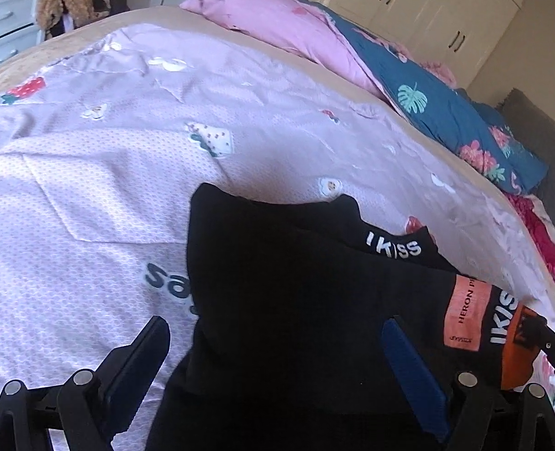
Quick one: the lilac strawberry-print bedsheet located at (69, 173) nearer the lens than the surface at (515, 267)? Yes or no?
Yes

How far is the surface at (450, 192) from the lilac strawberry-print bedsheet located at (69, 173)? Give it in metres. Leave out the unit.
0.635

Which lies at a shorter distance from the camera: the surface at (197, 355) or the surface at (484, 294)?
surface at (197, 355)

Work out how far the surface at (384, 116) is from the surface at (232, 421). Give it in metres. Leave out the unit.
0.676

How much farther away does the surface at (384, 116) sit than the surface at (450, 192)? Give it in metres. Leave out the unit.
0.095

